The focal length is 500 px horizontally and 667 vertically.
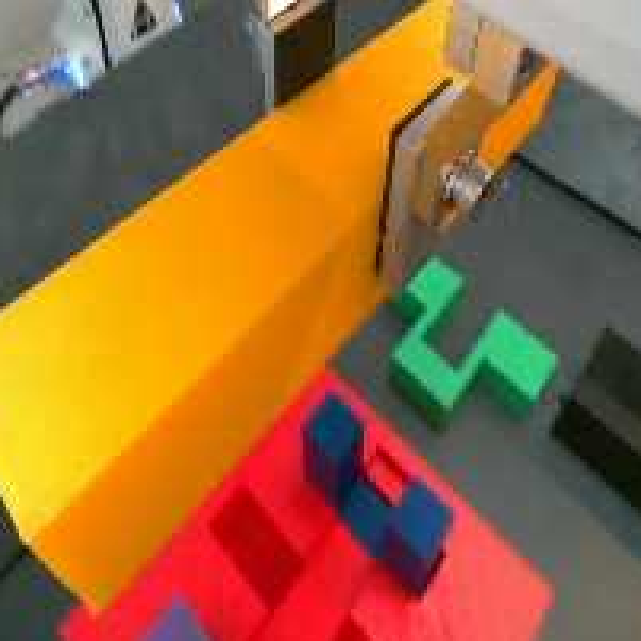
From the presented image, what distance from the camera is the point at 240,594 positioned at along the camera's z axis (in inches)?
13.11

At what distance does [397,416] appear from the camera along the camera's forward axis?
1.491ft

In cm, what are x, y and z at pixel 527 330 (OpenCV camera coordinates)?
(20.6, 0.7, 49.7)

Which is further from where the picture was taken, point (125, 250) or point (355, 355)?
point (355, 355)

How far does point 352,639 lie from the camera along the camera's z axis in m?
0.346

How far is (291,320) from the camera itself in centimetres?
12.6

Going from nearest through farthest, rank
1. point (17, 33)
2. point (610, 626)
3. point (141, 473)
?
point (141, 473) < point (610, 626) < point (17, 33)

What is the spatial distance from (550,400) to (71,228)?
17.17 inches

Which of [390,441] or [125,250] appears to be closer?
[125,250]

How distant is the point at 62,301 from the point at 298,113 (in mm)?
77

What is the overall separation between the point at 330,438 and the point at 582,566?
0.227m

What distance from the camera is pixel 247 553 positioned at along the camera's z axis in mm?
388

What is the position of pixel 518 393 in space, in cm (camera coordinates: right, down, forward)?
(17.2, 4.8, 43.6)

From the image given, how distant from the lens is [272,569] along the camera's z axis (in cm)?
38.2

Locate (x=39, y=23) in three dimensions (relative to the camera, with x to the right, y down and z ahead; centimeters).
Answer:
(-46.2, -36.7, 80.3)

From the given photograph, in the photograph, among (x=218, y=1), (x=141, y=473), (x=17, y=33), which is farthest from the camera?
(x=17, y=33)

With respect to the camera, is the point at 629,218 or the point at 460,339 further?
the point at 629,218

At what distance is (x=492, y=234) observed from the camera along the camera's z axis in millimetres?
558

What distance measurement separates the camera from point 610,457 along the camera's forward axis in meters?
0.406

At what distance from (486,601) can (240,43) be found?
42.6cm

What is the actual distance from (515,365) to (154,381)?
1.301ft

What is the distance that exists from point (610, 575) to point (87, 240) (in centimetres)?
46.8

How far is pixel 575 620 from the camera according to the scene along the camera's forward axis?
14.76 inches
